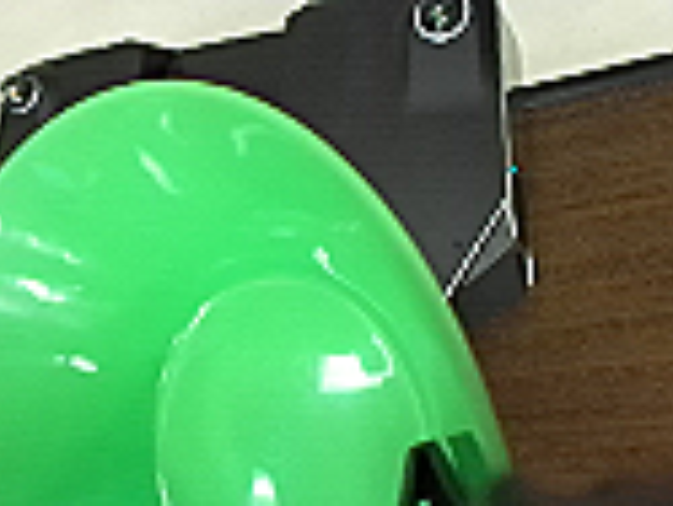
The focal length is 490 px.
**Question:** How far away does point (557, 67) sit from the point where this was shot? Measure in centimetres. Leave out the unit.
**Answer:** 68.0

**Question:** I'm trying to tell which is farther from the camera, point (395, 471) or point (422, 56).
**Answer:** point (422, 56)

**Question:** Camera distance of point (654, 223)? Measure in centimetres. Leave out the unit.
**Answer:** 61.6

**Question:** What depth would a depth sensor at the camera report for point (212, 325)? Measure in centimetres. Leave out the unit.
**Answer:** 19.9

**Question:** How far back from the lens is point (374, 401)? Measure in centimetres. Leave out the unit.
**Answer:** 16.9

